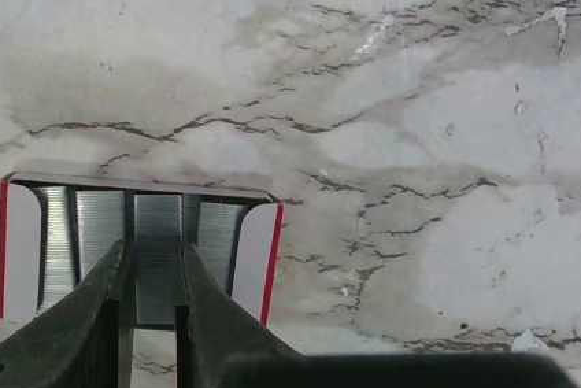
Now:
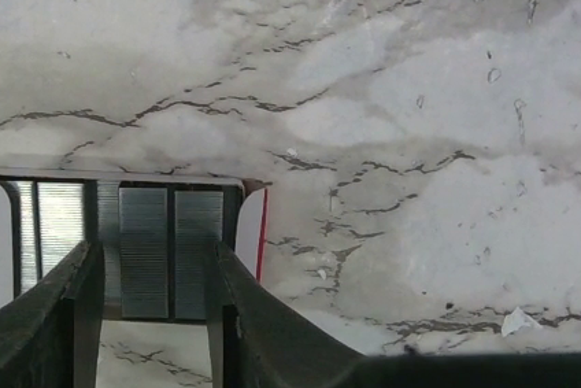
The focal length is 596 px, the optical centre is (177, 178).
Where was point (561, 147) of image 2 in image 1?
[577, 178]
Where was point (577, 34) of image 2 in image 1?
out of view
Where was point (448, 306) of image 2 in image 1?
[463, 326]
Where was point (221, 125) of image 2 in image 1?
[257, 143]
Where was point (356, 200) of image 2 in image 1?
[383, 222]
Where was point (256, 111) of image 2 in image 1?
[292, 131]
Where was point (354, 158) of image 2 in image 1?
[383, 181]
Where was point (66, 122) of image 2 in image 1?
[103, 134]
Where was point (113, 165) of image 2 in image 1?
[147, 177]
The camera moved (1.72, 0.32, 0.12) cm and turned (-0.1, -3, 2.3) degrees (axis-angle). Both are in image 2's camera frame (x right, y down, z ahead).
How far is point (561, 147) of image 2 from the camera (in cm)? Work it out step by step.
Match in image 1: (577, 178)
Lens distortion: small
Corrected for the turn = (577, 178) rotated by (0.1, 3, -2.3) degrees = (624, 160)
Disparity in x = 624 - 561 = 63 px
Pixels from centre = 624 - 177 = 447 px
Depth = (focal length × move right - pixels from centre × move ahead) / disparity = (596 × 1.72 - 447 × 0.12) / 63 = (1025.12 - 53.64) / 63 = 971.48 / 63 = 15.4 cm
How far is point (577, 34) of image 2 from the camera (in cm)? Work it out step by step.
Match in image 1: out of view, so can't triangulate
Estimated depth ≈ 14.3 cm
